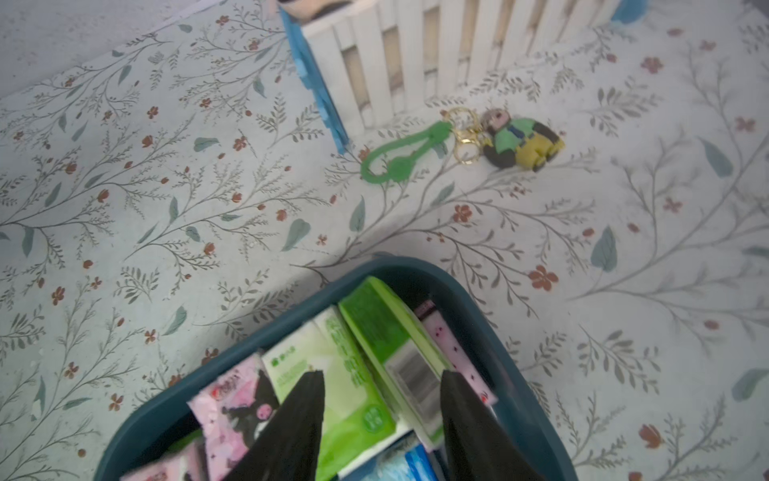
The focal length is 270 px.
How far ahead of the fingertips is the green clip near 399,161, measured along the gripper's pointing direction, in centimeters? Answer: 18.8
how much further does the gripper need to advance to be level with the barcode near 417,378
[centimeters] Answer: 2.2
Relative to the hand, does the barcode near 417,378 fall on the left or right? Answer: right
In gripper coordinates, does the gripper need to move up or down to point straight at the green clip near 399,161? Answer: up
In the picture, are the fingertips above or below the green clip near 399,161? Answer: below
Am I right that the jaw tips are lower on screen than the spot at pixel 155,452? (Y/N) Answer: N
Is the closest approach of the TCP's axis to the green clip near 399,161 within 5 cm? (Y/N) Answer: Y
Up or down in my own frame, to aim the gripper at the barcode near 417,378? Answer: down
